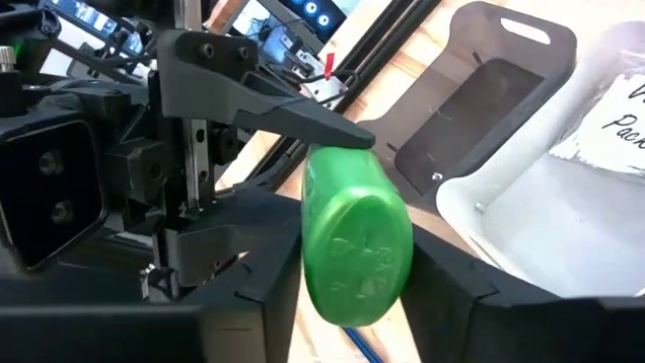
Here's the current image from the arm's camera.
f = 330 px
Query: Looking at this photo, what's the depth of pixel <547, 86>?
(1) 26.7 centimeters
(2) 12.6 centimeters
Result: (1)
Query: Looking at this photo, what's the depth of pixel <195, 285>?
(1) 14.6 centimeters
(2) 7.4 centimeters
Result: (1)
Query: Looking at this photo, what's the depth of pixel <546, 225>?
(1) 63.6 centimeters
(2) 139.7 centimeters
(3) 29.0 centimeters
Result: (3)
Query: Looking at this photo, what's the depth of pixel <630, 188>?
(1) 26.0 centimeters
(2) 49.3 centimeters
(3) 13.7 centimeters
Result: (1)
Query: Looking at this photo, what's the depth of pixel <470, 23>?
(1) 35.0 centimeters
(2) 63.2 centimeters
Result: (1)
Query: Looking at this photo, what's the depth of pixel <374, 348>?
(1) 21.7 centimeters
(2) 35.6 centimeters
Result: (2)
